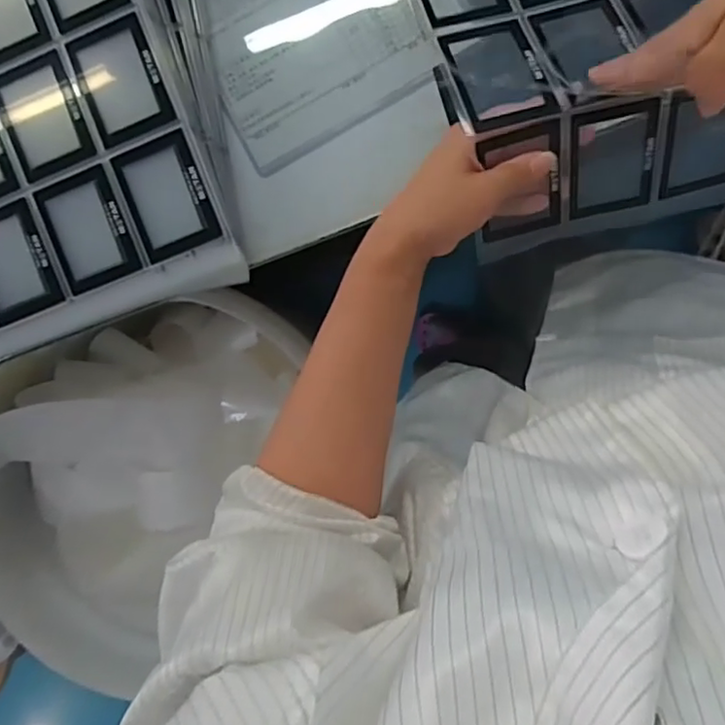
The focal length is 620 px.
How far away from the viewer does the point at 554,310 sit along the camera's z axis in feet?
1.851

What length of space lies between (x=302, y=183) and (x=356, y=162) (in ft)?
0.161

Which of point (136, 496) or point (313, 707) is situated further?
point (136, 496)

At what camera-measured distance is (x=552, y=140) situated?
40.6 cm

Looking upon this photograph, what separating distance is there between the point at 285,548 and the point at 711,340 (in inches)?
12.53

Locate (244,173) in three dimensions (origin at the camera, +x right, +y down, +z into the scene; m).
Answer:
(-0.101, -0.166, 0.512)

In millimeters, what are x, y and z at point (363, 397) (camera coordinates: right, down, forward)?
(1, 18, 389)

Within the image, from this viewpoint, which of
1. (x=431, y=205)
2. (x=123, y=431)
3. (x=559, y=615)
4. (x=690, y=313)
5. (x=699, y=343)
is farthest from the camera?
(x=123, y=431)

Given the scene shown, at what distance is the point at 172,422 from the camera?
894 millimetres

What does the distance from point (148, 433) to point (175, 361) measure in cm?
10.8

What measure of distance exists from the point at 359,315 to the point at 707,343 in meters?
0.241

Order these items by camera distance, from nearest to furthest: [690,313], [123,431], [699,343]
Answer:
[699,343]
[690,313]
[123,431]

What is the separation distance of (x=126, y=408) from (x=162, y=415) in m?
0.049

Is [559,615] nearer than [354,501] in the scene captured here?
Yes

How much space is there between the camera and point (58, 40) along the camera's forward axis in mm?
441

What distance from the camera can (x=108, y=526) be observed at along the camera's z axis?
0.954 meters

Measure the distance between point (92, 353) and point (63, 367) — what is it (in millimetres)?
43

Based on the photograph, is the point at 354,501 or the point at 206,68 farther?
the point at 206,68

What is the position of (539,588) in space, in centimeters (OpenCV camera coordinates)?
(5.4, 6.7, 19.9)

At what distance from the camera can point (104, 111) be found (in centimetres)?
44.8

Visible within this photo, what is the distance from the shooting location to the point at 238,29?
496 mm

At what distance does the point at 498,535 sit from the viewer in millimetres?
228

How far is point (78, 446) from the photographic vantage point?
34.52 inches
